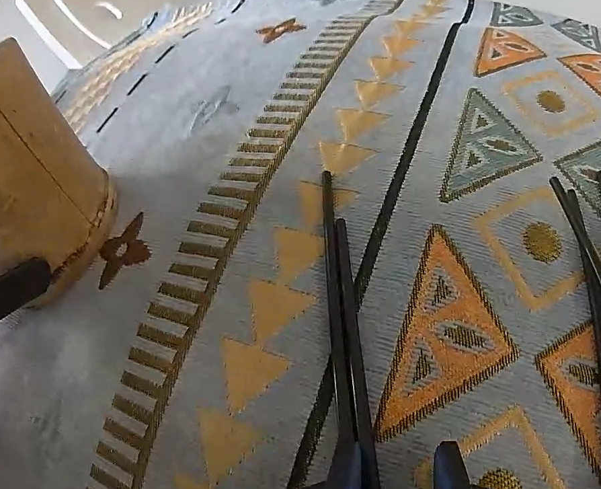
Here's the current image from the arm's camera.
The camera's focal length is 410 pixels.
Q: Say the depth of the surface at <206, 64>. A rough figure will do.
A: 29 centimetres
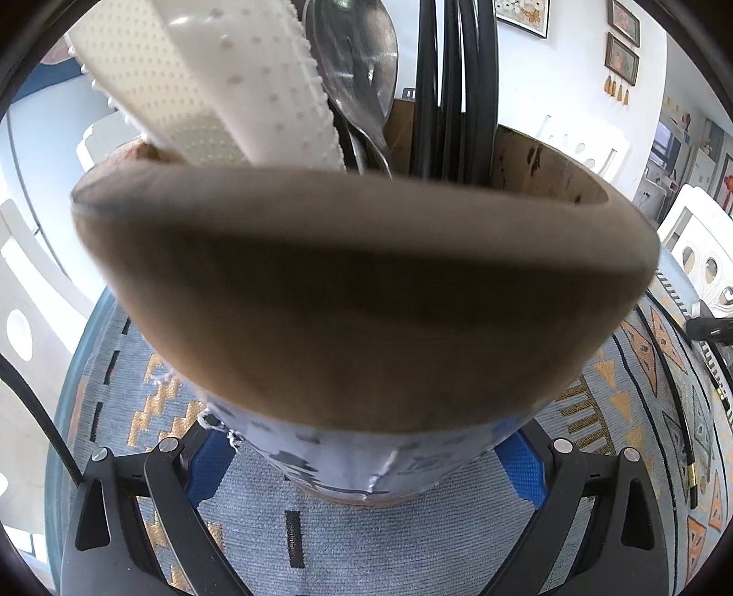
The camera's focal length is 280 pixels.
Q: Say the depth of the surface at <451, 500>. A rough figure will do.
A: 22 centimetres
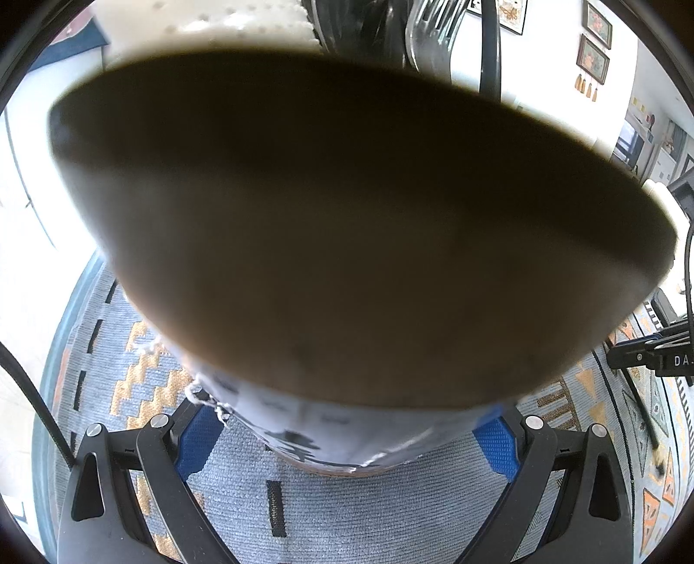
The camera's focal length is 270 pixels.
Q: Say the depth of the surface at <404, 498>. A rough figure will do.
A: 8 centimetres
